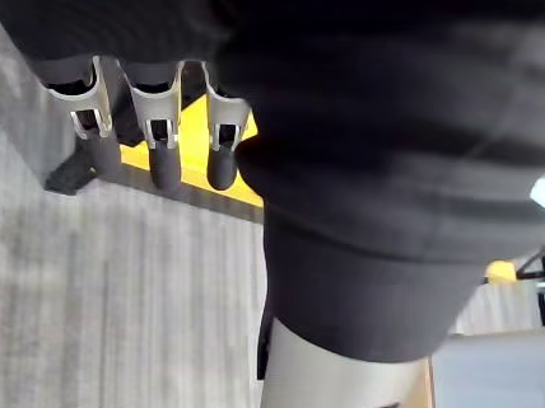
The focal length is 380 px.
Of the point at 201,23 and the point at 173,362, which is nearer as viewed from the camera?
the point at 201,23

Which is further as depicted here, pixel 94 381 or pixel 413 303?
pixel 94 381

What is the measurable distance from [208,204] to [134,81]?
2.270 feet

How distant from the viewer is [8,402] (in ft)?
1.548

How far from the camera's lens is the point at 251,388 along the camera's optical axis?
2.588ft

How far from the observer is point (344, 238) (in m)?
0.053

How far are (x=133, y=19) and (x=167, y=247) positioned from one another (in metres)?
0.685

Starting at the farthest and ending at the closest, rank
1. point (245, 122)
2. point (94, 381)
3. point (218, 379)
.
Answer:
point (218, 379) > point (94, 381) > point (245, 122)

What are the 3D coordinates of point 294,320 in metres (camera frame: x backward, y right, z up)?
(-0.065, 0.004, -0.020)

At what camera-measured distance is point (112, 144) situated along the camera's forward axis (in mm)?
166

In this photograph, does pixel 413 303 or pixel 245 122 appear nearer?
pixel 413 303

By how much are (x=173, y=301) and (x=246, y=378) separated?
241 millimetres

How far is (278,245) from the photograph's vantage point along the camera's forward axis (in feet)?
0.204

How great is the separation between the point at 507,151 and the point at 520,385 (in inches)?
43.71

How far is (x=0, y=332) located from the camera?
48.6cm

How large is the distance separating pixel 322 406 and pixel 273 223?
3.4cm

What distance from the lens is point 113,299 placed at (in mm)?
616

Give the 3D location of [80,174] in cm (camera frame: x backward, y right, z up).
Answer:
(-57.0, -29.3, 4.4)

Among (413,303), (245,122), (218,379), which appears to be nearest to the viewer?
(413,303)

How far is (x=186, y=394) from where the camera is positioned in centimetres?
67.1

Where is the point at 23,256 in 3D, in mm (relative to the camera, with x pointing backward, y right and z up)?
(-531, -365, -76)

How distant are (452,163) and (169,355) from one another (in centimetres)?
70.9

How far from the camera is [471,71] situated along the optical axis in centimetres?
4.8
